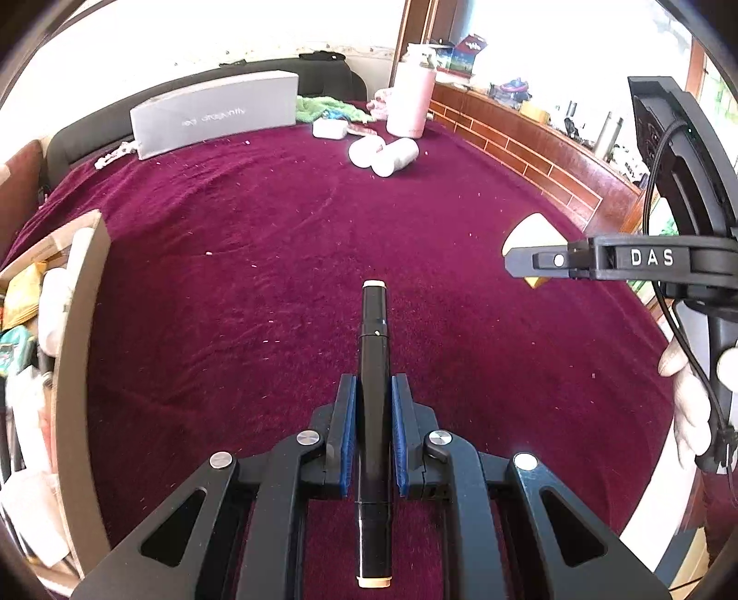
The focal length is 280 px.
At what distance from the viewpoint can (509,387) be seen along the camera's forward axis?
0.156 metres

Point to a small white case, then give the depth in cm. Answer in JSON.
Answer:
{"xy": [330, 129], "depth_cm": 36.2}

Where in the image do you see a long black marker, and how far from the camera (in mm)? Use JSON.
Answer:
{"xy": [375, 351], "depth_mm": 127}

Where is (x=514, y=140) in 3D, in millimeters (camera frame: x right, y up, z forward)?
(512, 609, 773)

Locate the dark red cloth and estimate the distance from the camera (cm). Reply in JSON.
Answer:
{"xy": [231, 277], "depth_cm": 18.0}

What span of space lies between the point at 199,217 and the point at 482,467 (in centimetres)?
27.7

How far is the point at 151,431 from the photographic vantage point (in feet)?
0.347

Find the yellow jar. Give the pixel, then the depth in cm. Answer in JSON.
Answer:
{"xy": [533, 236], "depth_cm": 14.5}

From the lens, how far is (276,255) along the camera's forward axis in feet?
0.653

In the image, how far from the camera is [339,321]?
171 millimetres

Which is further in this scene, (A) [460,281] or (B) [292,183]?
(B) [292,183]

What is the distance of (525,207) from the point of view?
1.072ft

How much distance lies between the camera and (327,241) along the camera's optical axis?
216 mm

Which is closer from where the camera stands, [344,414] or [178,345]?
[344,414]

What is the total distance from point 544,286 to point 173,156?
0.514 m

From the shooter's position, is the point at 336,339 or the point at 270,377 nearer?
the point at 270,377

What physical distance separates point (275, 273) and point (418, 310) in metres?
0.101

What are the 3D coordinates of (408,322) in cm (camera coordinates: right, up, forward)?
(2.4, -0.7, 17.8)

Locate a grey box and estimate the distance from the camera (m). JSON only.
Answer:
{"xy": [217, 116], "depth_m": 0.318}

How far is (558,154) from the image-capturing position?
663 millimetres

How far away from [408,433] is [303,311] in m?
0.113

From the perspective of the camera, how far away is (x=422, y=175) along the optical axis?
325mm

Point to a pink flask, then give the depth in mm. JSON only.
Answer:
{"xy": [411, 99], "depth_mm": 367}
